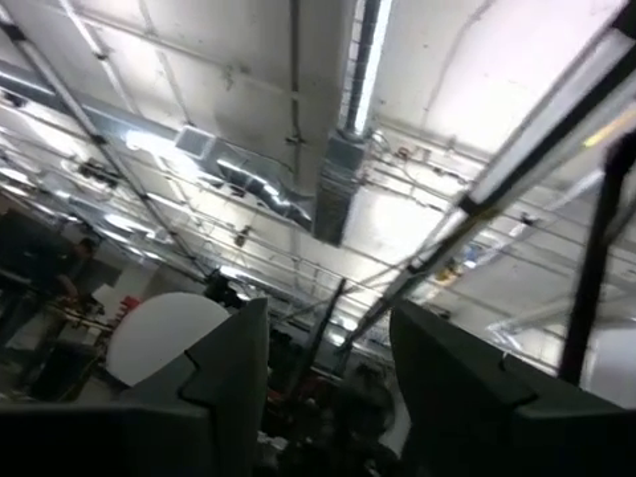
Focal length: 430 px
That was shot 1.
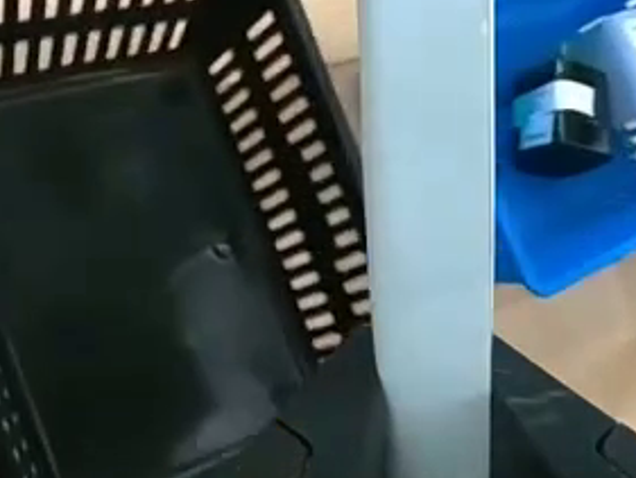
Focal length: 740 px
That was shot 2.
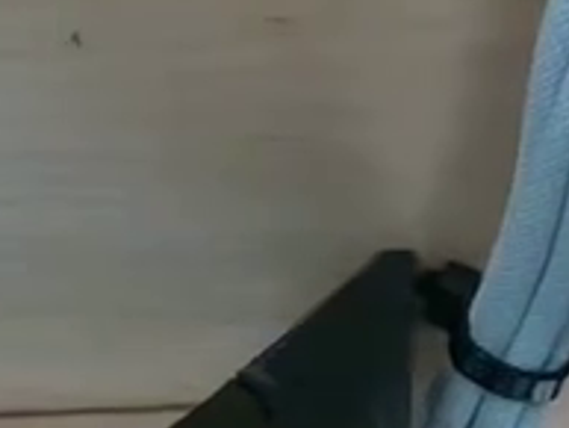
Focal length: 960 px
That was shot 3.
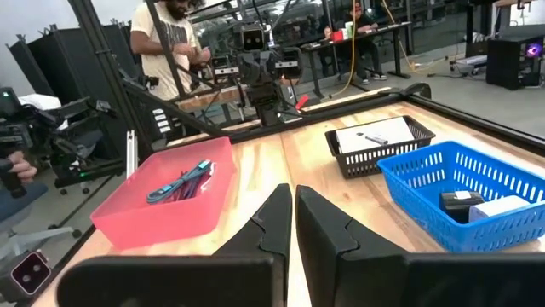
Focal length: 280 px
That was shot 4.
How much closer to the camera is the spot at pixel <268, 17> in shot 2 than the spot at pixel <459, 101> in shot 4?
2.72 m
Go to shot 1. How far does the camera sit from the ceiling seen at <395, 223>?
3.51 m
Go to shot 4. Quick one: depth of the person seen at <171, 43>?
1.75 m
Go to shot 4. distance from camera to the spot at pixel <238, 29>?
0.59 m
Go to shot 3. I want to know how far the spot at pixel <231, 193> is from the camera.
0.10 m
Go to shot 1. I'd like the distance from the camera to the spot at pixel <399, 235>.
3.64 m
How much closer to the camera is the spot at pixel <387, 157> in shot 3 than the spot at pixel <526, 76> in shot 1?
1.95 m
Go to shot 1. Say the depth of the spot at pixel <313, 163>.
3.30 m
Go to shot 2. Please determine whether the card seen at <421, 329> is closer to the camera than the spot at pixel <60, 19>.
yes
